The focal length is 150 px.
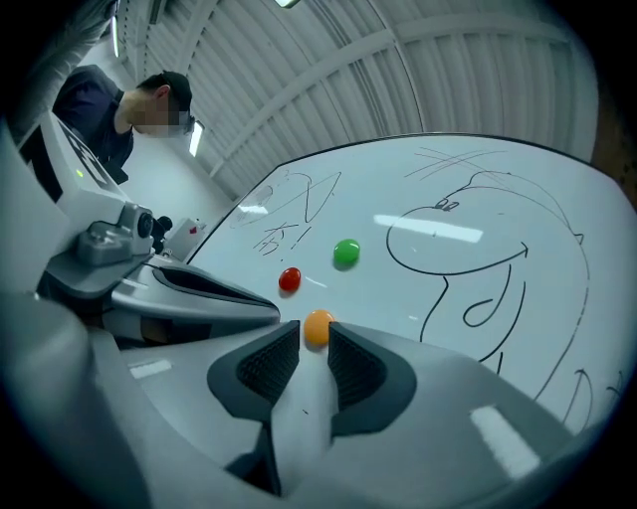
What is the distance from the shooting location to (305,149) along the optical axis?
1.712m

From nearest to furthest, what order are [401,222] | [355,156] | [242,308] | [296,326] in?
[242,308] → [296,326] → [401,222] → [355,156]

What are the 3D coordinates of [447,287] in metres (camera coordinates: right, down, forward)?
(0.106, 0.029, 0.098)

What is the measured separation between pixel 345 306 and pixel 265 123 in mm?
2381

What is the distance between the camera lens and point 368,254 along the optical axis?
152 millimetres

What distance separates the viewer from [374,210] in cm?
18.6

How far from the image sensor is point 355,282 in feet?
0.458

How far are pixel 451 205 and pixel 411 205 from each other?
48mm

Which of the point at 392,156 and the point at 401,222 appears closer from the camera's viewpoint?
the point at 401,222

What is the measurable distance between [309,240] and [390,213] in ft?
0.368

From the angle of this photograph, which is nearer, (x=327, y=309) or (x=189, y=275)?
(x=189, y=275)

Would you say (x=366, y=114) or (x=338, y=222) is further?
(x=366, y=114)

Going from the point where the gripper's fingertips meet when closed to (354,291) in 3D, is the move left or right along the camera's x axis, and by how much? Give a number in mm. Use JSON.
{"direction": "right", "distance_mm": 42}

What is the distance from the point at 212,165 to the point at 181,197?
987 millimetres

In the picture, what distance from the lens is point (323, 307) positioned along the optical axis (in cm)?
13.8

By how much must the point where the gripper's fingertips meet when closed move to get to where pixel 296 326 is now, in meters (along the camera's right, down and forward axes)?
(-0.008, 0.001, -0.005)

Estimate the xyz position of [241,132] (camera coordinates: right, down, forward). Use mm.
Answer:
(-1158, -1820, 1792)

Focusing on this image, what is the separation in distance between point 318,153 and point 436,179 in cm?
41.3

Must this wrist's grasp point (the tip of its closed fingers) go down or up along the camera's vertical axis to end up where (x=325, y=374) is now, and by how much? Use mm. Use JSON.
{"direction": "down", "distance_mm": 44}

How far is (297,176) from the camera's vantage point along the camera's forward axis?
399 mm

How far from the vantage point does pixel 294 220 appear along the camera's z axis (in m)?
0.256

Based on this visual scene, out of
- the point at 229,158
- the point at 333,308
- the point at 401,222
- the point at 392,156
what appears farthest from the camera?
the point at 229,158

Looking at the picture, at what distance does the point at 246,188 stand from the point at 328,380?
3.774 m

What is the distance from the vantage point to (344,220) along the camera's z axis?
0.200 meters

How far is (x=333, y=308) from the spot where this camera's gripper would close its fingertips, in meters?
0.035

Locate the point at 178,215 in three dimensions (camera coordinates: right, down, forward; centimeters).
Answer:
(-305.1, -80.8, 256.7)

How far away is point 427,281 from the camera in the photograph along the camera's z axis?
0.109m
